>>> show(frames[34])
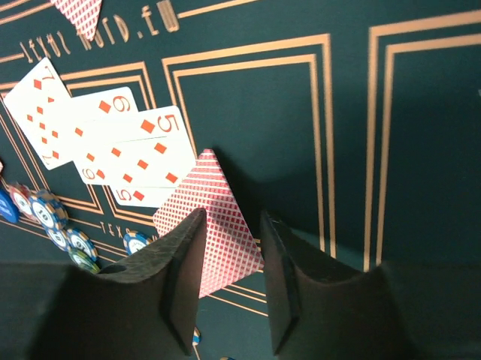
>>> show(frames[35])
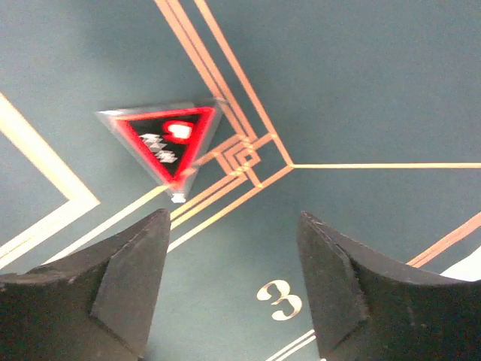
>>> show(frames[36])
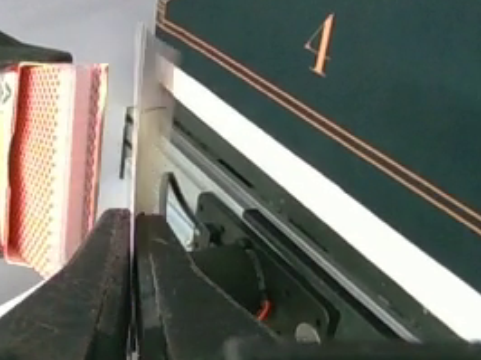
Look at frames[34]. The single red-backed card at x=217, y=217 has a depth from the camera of 158 mm.
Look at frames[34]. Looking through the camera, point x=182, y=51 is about 133 mm away.
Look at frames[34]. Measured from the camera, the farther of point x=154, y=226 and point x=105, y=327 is point x=154, y=226.
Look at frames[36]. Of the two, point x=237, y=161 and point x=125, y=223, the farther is point x=237, y=161.
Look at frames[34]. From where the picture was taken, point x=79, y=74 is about 174 mm away.
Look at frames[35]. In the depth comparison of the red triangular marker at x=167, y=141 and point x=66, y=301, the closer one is point x=66, y=301.
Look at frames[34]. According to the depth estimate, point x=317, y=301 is 52 mm from the camera.
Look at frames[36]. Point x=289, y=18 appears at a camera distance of 539 mm.
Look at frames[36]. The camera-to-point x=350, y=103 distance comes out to 492 mm.
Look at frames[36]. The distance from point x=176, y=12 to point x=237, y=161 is 176 mm.
